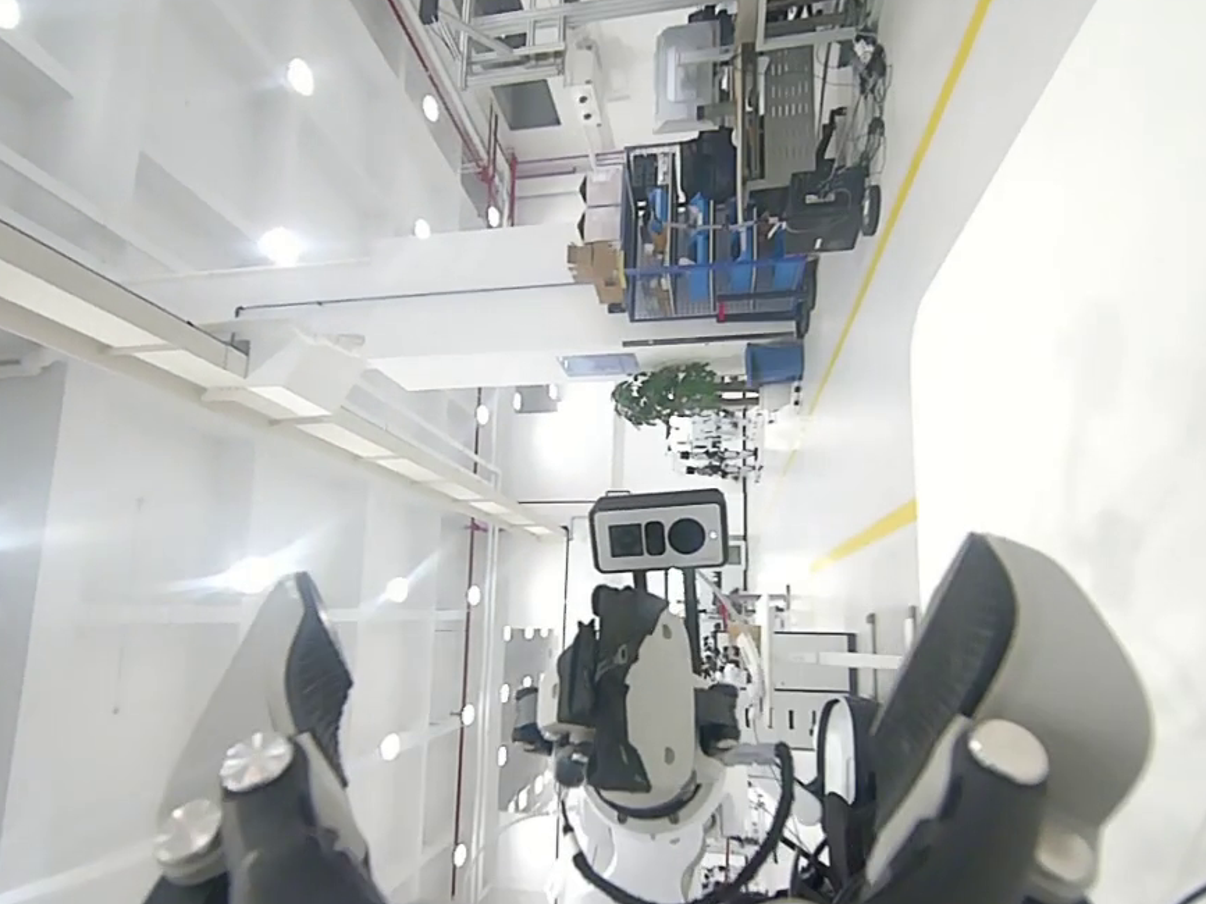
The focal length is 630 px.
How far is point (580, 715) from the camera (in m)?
0.185
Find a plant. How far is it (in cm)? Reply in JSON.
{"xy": [647, 398], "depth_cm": 605.9}
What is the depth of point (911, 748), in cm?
8.2
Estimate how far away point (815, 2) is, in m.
3.416
